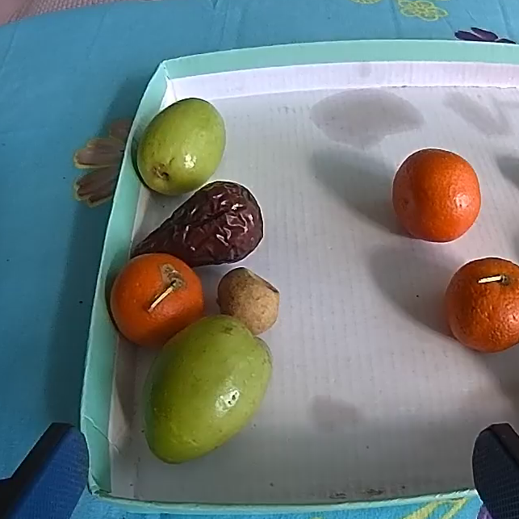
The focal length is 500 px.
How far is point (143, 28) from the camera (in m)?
0.334
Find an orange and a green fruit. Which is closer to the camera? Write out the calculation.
Orange: pixel (433, 189), depth ≈ 18.2 cm
Green fruit: pixel (209, 378), depth ≈ 15.0 cm
Comparison: 15.0 < 18.2
Closer to the camera: green fruit
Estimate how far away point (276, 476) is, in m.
0.165
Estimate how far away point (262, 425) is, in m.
0.175
